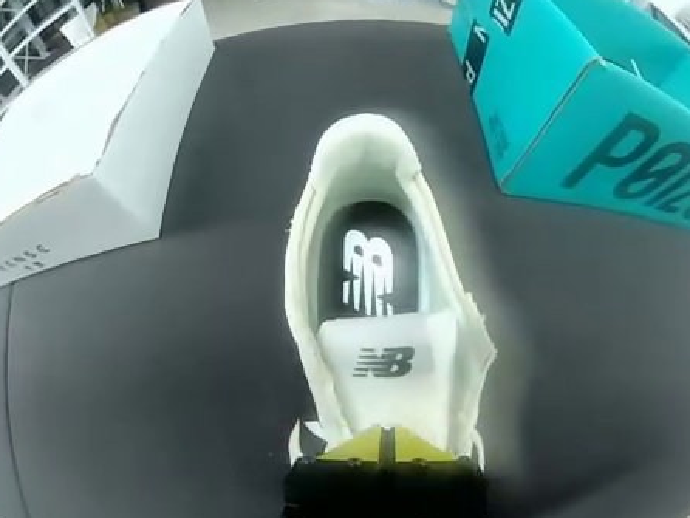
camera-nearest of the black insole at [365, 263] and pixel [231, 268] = The black insole at [365, 263]
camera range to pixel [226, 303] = 23.1 centimeters
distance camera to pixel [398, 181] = 16.5 centimeters
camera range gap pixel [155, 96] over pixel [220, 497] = 5.0 centimeters
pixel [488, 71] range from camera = 25.0 centimeters
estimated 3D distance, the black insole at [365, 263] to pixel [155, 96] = 24.1 centimeters
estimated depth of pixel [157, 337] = 22.4 centimeters
